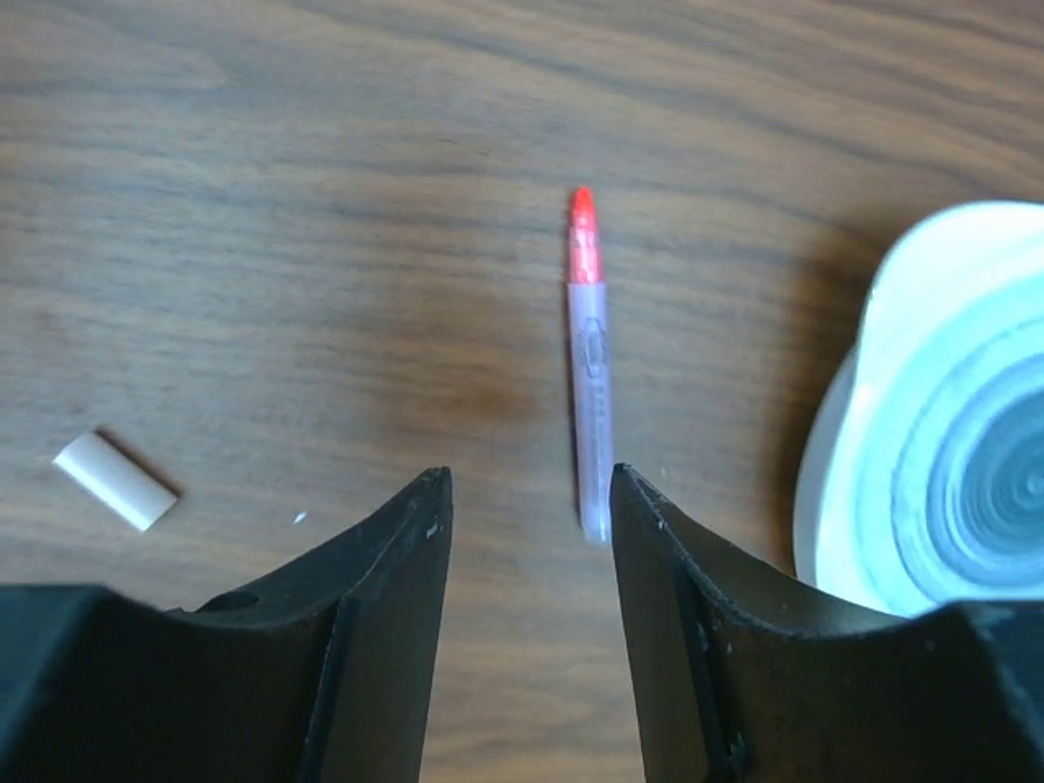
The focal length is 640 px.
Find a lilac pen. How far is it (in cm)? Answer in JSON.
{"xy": [588, 392], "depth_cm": 19.1}
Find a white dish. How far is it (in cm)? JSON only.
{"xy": [914, 408], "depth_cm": 20.0}
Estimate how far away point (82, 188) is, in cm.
16.4
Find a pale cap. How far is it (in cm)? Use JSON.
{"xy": [115, 480], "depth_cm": 17.7}
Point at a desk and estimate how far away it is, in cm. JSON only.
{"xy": [327, 196], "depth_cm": 17.3}
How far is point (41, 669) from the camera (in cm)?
3.2
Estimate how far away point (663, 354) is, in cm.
19.9
